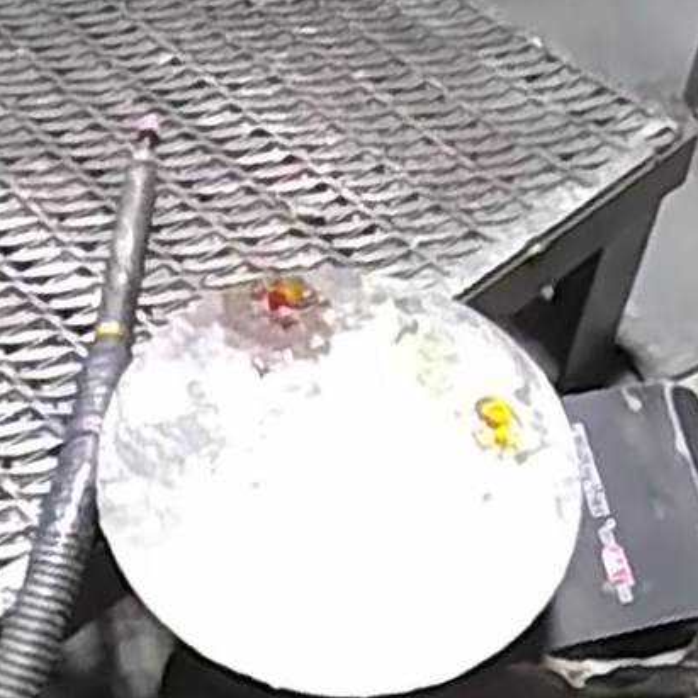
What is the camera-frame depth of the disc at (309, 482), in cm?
44.7
